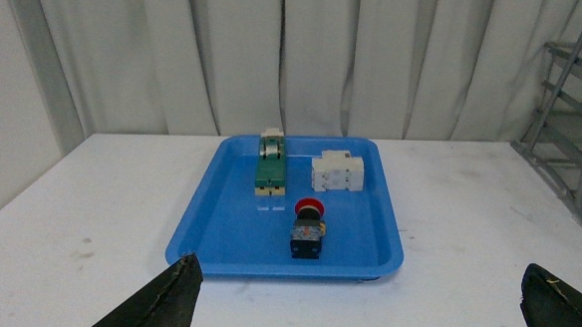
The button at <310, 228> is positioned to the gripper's left.
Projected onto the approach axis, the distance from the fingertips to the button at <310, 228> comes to 30 centimeters.
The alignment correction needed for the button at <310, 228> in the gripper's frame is 2 centimeters to the left and 22 centimeters down.
